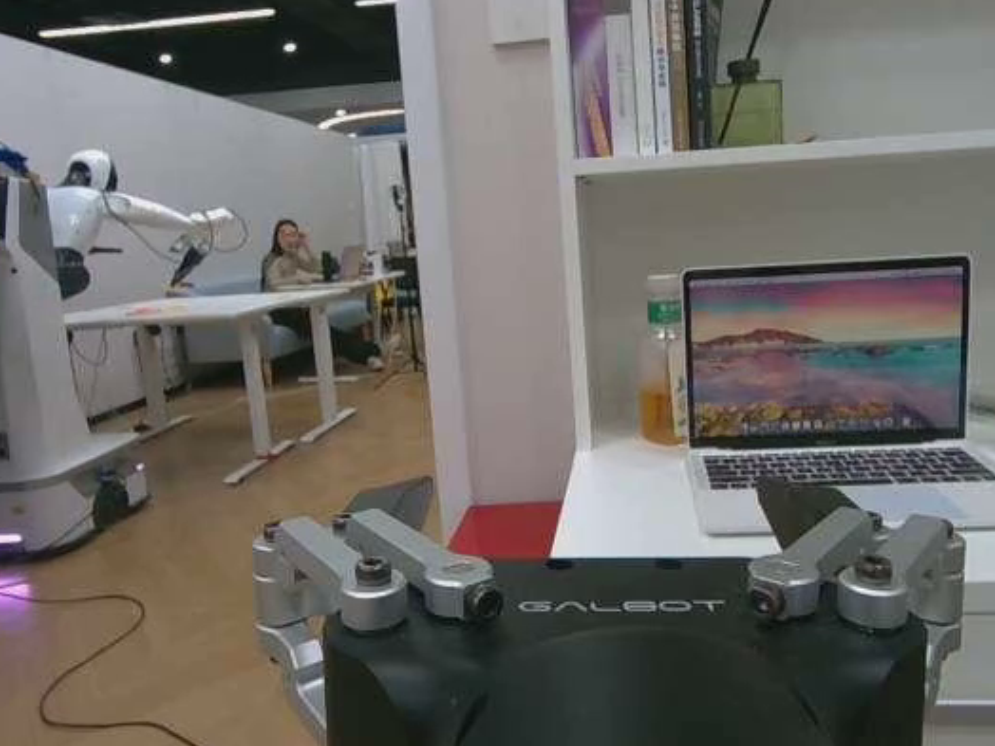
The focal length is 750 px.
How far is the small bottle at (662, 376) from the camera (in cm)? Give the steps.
Real span: about 20.3 cm
Edge pixels: (662, 276), (662, 443)
Apparent span = 443 - 276 = 167 px
Distance = focal length * real span / apparent span = 750 * 20.3 / 167 = 91.2 cm
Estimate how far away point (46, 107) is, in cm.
417.8
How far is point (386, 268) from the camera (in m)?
6.007
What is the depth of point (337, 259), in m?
5.910
